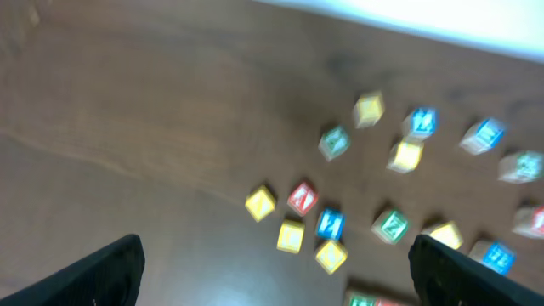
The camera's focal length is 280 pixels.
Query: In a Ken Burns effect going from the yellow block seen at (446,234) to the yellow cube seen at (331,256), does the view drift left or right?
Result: left
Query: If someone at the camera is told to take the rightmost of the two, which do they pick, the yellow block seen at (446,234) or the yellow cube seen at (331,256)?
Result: the yellow block
